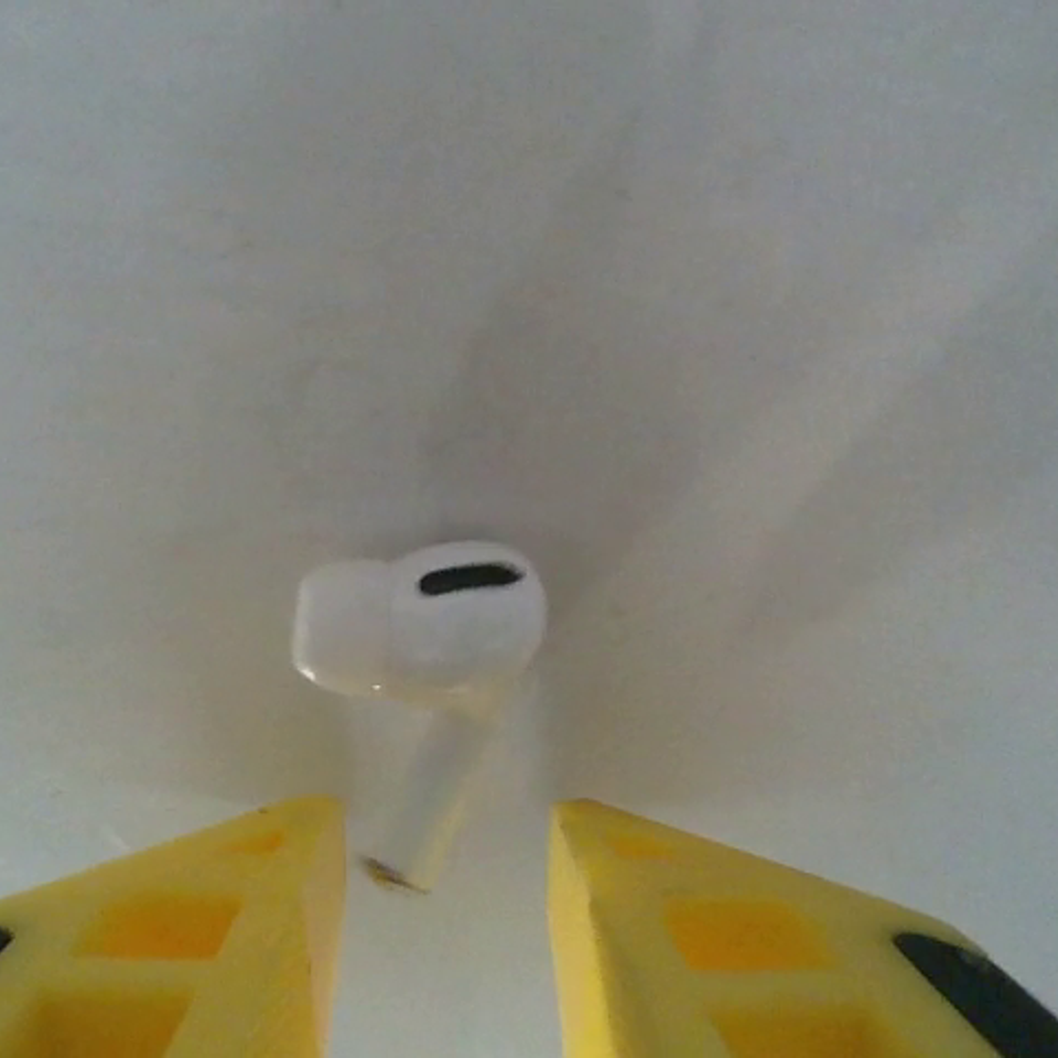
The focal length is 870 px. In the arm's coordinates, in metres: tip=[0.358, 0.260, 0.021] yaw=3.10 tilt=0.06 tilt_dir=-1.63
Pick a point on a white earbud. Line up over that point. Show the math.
White earbud: pixel (435, 629)
Spot straight below the gripper: (446, 818)
Gap right in the image ≈ -0.001 m
Gap up in the image ≈ 0.027 m
Image right, in the arm's axes = (cos(yaw), sin(yaw)) = (cos(3.10), sin(3.10)) = (-0.999, 0.042)
Image up, in the arm's axes = (-sin(yaw), cos(yaw)) = (-0.042, -0.999)
Move = gap right · image right + gap up · image up = -0.001 · (-0.999, 0.042) + 0.027 · (-0.042, -0.999) = (0.000, -0.027) m
Target = tip + move = (0.358, 0.260) + (0.000, -0.027) = (0.358, 0.233) m
Length of the move = √(0.000² + (-0.027)²) = 0.027 m
Lined up to begin with (within 0.02 m)? 0.027 ≥ 0.02, so no
